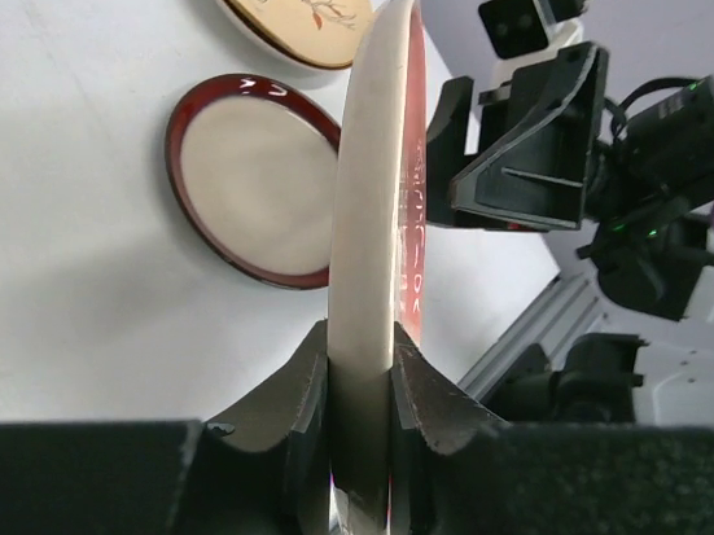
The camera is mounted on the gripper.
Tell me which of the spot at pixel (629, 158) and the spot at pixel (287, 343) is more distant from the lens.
The spot at pixel (287, 343).
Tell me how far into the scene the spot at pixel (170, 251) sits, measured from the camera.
14.9 inches.
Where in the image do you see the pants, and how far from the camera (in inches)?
Not visible.
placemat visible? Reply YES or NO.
NO.
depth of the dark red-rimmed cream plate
17.1 inches.
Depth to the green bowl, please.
No green bowl in view.
